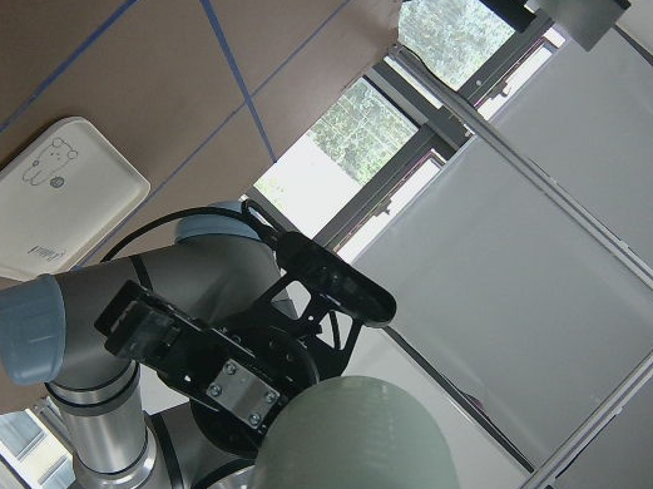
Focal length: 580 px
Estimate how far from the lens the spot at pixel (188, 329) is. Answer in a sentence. The z-distance from the camera to the spot at pixel (188, 329) is 0.258 m.
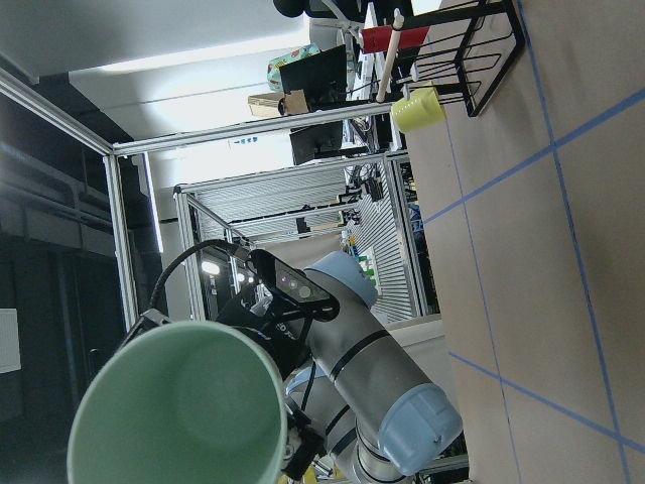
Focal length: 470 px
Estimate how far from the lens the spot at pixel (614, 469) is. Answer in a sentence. The z-distance from the camera to the spot at pixel (614, 469) is 0.637 m.
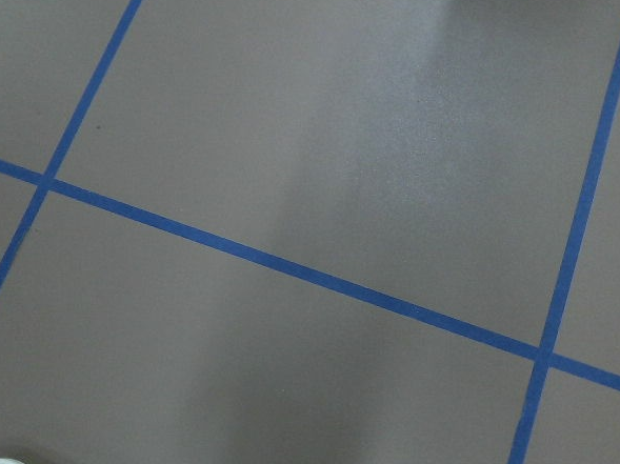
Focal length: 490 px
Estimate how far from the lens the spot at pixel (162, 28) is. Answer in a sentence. The z-distance from the camera to the spot at pixel (162, 28) is 0.415 m.
